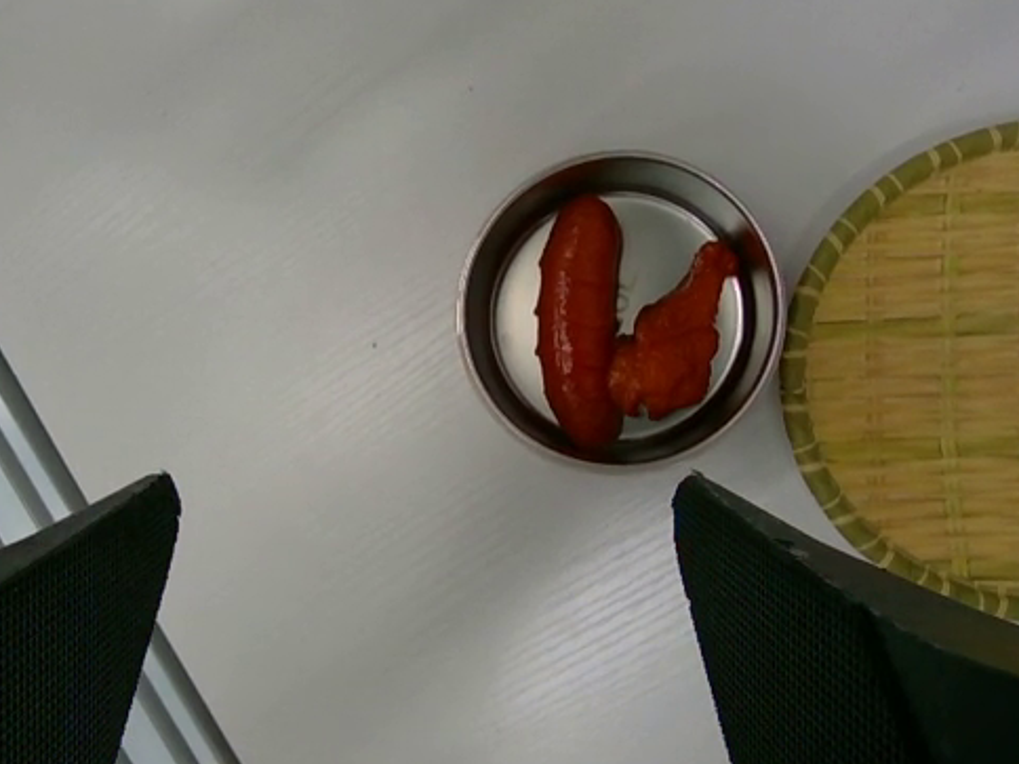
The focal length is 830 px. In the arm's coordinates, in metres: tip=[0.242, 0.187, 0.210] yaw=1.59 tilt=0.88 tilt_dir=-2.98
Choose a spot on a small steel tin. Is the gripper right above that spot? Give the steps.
Small steel tin: pixel (672, 207)
Going straight down, the gripper lands at: (505, 430)
Error right in the image ≈ 0.066 m
Error up in the image ≈ 0.089 m
Image right, in the arm's axes = (cos(yaw), sin(yaw)) = (cos(1.59), sin(1.59)) = (-0.019, 1.000)
Image up, in the arm's axes = (-sin(yaw), cos(yaw)) = (-1.000, -0.019)
Move = error right × image right + error up × image up = 0.066 × (-0.019, 1.000) + 0.089 × (-1.000, -0.019) = (-0.090, 0.064) m
New position = tip + move = (0.242, 0.187) + (-0.090, 0.064) = (0.152, 0.251) m
Length of the move = √((-0.090)² + 0.064²) = 0.110 m
Lined up (within 0.02 m)? 0.110 ≥ 0.02, so no
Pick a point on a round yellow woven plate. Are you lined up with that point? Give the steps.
Round yellow woven plate: pixel (948, 363)
Going straight down, the gripper lands at: (505, 430)
Error right in the image ≈ 0.168 m
Error up in the image ≈ 0.029 m
Image right, in the arm's axes = (cos(yaw), sin(yaw)) = (cos(1.59), sin(1.59)) = (-0.019, 1.000)
Image up, in the arm's axes = (-sin(yaw), cos(yaw)) = (-1.000, -0.019)
Move = error right × image right + error up × image up = 0.168 × (-0.019, 1.000) + 0.029 × (-1.000, -0.019) = (-0.032, 0.167) m
New position = tip + move = (0.242, 0.187) + (-0.032, 0.167) = (0.210, 0.354) m
Length of the move = √((-0.032)² + 0.167²) = 0.170 m
Lined up (within 0.02 m)? 0.170 ≥ 0.02, so no
